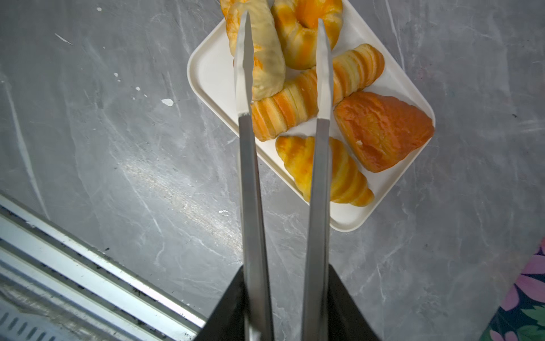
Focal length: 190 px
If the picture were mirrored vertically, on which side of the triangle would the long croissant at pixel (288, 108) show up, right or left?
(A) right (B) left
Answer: B
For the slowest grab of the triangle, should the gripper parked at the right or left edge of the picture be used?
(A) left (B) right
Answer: A
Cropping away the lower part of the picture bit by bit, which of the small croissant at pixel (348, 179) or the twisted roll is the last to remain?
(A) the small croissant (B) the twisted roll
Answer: B
